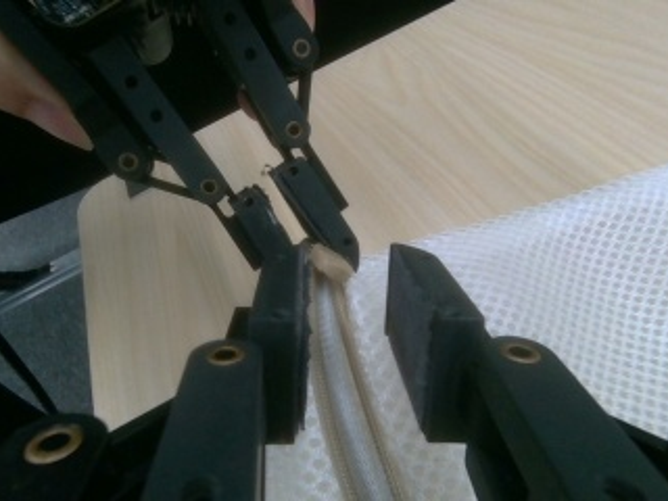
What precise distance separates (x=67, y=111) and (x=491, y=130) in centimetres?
22.2

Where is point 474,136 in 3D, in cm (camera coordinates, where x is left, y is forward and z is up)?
(-8.1, 26.8, 6.6)

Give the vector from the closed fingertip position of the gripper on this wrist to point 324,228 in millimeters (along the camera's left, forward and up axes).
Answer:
(5, 35, 14)

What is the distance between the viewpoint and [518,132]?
10.29 inches

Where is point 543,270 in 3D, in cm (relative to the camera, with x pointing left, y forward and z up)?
(-9.0, 20.2, -0.9)

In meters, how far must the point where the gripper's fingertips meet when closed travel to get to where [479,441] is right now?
0.051

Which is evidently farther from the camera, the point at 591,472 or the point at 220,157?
the point at 220,157

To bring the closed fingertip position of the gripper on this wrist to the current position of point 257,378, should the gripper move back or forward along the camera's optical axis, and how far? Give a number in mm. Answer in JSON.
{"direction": "back", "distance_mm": 50}

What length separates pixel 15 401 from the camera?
1.129 ft

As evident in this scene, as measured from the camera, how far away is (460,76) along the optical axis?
0.987 ft

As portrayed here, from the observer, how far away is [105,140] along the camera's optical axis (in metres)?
0.122

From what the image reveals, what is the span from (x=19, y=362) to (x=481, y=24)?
49.5cm

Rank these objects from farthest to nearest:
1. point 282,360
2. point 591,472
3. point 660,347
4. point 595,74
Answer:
point 595,74 → point 660,347 → point 282,360 → point 591,472

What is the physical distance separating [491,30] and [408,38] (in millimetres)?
58

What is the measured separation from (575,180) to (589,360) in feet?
0.323

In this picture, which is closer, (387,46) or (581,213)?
(581,213)

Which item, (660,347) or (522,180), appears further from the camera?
(522,180)

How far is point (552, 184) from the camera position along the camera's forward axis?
0.776 feet

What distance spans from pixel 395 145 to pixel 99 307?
20.5 cm

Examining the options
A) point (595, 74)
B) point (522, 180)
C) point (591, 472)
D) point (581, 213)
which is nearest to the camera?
point (591, 472)

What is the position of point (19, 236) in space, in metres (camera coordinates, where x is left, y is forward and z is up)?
(0.969, 1.334, 0.042)

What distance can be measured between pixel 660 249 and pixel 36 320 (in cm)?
131.5

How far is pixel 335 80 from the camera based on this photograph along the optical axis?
33.4cm

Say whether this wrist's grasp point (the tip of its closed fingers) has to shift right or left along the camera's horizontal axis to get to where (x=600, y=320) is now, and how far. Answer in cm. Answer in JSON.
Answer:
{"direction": "right", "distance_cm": 10.3}

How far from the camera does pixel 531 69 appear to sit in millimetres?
289

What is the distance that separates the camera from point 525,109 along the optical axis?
0.270 meters

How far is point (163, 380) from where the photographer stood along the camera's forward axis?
8.87 inches
